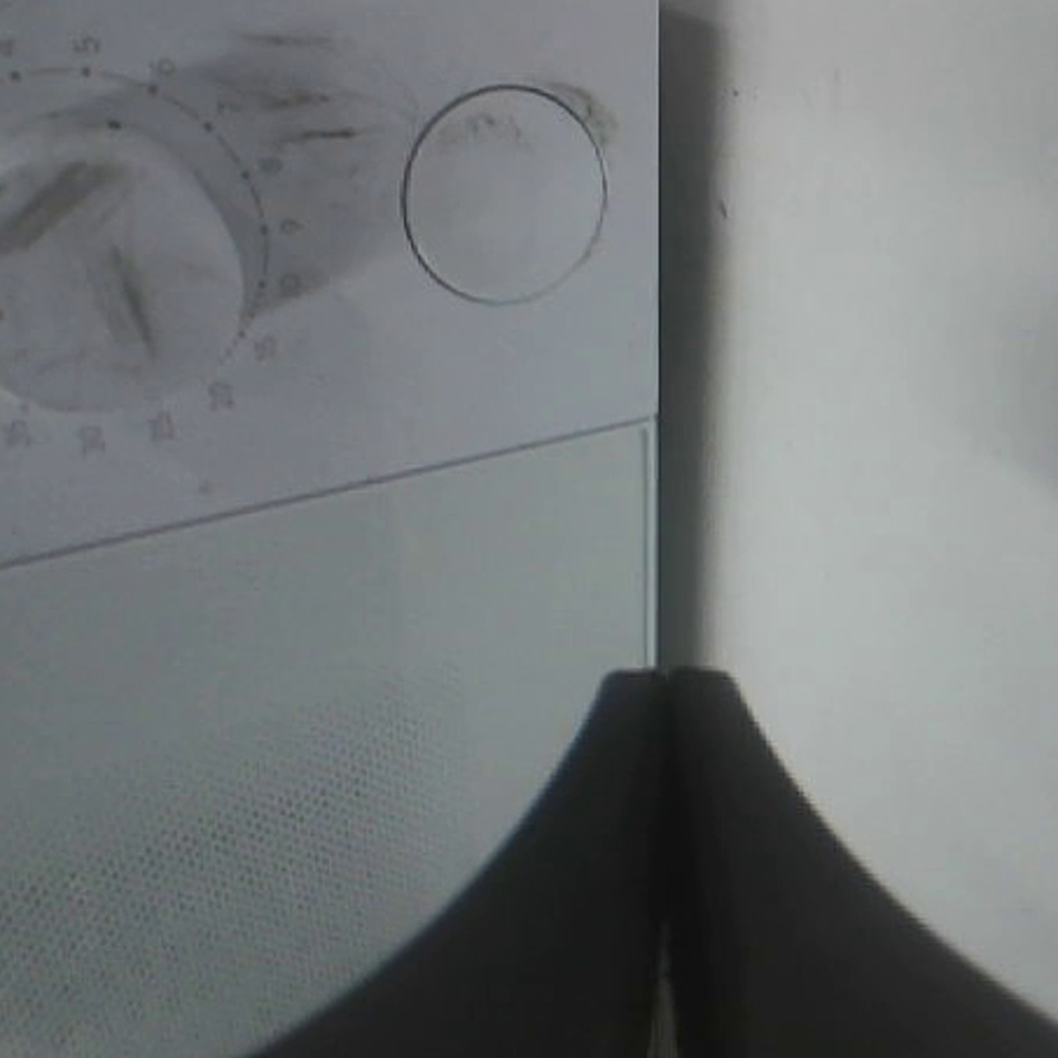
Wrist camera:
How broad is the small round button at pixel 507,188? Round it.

4 centimeters

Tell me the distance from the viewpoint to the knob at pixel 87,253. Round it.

15 centimeters

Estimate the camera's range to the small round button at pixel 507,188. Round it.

19 centimeters

